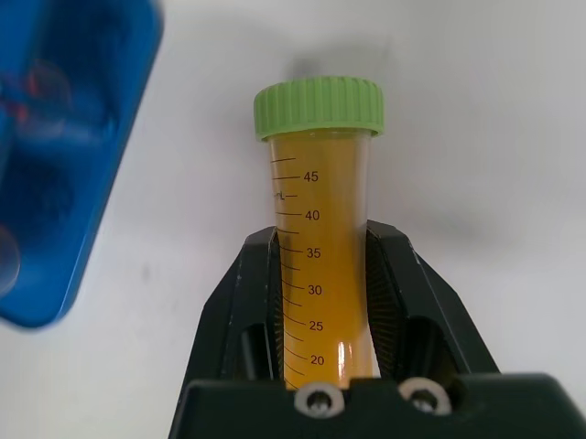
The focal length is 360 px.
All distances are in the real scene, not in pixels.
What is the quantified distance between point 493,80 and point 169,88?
0.106m

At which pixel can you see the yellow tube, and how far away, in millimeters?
[320,228], 89 millimeters

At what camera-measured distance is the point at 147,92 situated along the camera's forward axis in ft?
0.415

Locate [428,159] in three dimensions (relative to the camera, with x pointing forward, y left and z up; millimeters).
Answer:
(112, -43, 19)

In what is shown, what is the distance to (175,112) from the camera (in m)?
0.125

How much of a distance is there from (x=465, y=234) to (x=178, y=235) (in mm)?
97

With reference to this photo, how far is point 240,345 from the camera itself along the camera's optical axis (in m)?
0.062

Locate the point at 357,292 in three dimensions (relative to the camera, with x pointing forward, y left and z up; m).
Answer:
(0.093, -0.017, -0.019)

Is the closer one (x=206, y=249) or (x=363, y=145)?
(x=363, y=145)

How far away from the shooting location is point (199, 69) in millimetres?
123

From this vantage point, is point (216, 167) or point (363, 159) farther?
point (216, 167)

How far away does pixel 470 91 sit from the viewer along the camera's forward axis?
11.1cm

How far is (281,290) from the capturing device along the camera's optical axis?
9.3 centimetres

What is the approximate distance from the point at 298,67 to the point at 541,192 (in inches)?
3.40

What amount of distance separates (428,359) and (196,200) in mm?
91

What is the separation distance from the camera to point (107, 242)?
0.134 metres

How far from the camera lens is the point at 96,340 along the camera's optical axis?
0.458ft
